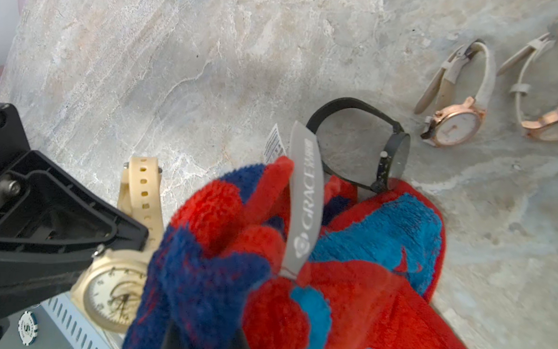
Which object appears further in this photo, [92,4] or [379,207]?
[92,4]

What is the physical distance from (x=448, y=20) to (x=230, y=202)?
0.243 meters

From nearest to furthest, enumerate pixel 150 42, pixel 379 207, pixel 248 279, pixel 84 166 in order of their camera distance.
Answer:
pixel 248 279, pixel 379 207, pixel 150 42, pixel 84 166

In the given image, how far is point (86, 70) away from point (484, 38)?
431 mm

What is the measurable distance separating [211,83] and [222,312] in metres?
0.275

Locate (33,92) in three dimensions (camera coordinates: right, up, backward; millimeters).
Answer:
(-386, 118, -423)

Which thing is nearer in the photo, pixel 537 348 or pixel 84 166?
pixel 537 348

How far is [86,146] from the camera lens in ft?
1.236

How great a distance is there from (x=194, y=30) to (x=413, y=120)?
0.753 ft

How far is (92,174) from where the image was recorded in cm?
37.1

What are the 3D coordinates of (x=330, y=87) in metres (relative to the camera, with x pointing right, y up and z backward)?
(0.042, 0.071, -0.279)

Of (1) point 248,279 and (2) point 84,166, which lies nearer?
(1) point 248,279

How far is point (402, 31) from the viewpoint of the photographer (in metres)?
0.262

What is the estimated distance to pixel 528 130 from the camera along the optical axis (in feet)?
0.741

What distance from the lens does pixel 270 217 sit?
0.102 metres

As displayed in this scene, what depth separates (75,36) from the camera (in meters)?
0.394

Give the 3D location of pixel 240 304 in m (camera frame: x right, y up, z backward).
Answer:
(-0.010, -0.028, -0.078)

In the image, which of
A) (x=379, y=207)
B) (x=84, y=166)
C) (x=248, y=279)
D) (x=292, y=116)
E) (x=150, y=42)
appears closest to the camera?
(x=248, y=279)

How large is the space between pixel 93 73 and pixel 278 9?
10.43 inches

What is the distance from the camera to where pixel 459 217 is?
25.2 centimetres

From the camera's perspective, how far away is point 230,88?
31.0 cm

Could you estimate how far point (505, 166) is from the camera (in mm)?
244

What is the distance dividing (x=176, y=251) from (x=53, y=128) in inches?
17.81
